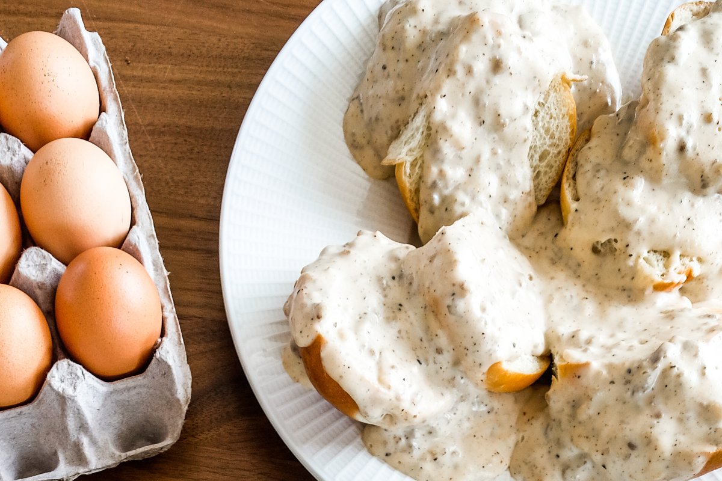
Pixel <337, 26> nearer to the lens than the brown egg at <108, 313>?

No.

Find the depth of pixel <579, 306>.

47.9cm.

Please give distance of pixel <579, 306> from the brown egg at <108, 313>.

20.8cm.

